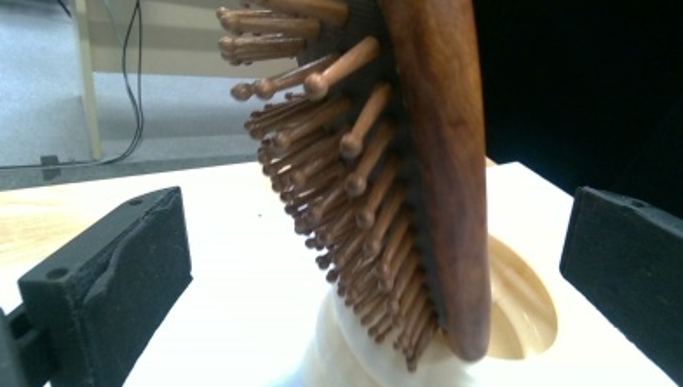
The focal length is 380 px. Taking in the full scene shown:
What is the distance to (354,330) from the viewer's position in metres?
0.14

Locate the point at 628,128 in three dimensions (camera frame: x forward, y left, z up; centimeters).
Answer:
(93.3, -70.2, 16.0)

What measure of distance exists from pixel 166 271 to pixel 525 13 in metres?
1.23

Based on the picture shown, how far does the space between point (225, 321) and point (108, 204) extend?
0.492ft

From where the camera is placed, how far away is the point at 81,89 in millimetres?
1739

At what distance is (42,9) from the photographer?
8.049 ft

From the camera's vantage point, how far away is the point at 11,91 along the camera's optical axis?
160.1 centimetres

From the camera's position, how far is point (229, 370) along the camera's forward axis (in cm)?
19.8

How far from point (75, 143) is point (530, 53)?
1603 mm

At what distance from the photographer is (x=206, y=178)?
0.35 meters

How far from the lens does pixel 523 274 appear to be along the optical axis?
17.4 centimetres

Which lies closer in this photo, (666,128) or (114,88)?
(666,128)

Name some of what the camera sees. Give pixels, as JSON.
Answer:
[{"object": "hairbrush", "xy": [419, 159]}]

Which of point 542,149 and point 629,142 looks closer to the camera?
point 629,142

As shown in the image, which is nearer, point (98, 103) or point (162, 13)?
point (162, 13)

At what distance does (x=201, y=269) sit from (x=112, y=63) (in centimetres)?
124.2

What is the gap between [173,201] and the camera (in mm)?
84

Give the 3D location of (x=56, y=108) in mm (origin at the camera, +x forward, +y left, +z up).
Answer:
(1576, 1224, 363)
